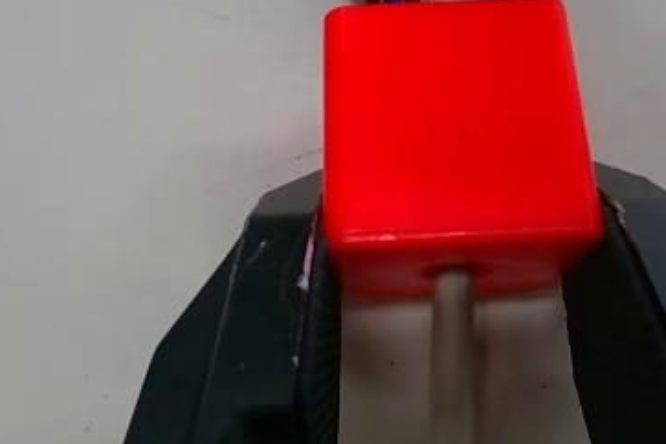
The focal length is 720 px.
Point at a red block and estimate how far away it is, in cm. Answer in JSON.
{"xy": [455, 144], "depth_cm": 7.7}
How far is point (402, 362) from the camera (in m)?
0.09
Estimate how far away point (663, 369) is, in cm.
6.2
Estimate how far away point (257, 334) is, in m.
0.06
